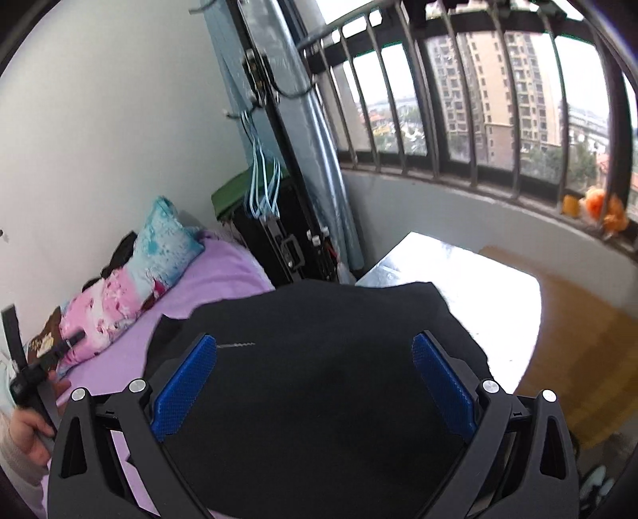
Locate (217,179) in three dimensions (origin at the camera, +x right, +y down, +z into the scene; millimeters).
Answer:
(-514, -451, 1151)

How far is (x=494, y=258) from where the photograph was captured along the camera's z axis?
476 mm

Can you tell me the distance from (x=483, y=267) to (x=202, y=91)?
1.355 metres

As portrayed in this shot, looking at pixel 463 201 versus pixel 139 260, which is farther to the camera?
pixel 139 260

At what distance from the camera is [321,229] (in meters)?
0.651

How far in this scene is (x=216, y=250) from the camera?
86.4cm

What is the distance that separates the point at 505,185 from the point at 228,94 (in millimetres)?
1220

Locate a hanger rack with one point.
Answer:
(263,188)

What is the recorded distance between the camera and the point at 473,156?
49.9 cm

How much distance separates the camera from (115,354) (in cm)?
66.4

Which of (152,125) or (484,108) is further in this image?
(152,125)

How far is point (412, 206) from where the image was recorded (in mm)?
684

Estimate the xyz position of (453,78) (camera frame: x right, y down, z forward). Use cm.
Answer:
(34.6, -47.5, 40.8)

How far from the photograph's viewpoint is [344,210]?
87.2cm

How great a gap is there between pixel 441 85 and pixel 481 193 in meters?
0.306

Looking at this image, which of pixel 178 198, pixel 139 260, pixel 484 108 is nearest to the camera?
pixel 484 108

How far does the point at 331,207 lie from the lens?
2.805 ft

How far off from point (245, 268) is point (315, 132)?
0.476m

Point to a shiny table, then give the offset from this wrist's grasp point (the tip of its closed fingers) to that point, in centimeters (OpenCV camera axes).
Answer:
[479,288], offset (31.6, 0.5, 27.4)
